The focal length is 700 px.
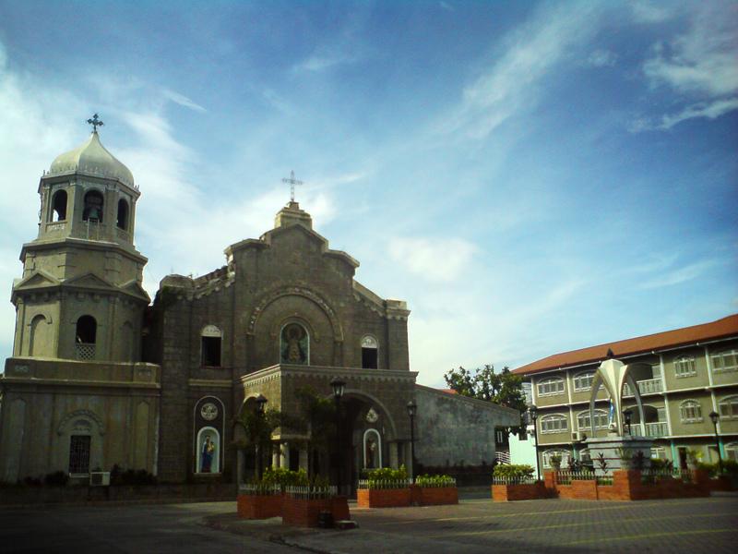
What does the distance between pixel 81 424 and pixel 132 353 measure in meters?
4.99

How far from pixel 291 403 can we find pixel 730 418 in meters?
26.8

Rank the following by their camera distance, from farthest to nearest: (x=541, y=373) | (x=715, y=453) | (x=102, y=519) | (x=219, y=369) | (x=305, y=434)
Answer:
(x=541, y=373) > (x=715, y=453) > (x=219, y=369) > (x=305, y=434) > (x=102, y=519)

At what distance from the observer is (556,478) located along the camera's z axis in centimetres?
2762

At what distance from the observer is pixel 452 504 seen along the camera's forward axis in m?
25.2

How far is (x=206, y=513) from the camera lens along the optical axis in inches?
953

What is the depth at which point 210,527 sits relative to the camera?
19.4 metres

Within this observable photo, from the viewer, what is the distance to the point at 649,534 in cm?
1434

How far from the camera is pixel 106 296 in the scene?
3550 centimetres

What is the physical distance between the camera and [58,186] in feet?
121

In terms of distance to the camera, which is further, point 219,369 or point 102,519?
point 219,369

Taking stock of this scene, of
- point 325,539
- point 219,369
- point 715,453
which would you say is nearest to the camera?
point 325,539

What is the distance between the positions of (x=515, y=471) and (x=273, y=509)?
403 inches

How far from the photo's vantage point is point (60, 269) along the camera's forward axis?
35312 millimetres

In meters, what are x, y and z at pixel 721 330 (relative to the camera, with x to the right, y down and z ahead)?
(20.92, 3.14, 41.38)

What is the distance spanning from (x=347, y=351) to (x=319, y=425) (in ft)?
30.7

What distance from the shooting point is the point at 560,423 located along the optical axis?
171ft

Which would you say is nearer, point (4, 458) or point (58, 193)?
point (4, 458)

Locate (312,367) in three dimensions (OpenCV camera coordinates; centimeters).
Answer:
(-257, 407, 3159)

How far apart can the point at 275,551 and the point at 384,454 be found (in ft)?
80.4

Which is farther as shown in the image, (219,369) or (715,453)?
(715,453)

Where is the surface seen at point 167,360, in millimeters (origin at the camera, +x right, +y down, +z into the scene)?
(-9937, 4116, 34406)

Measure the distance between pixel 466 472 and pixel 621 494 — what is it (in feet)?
48.8
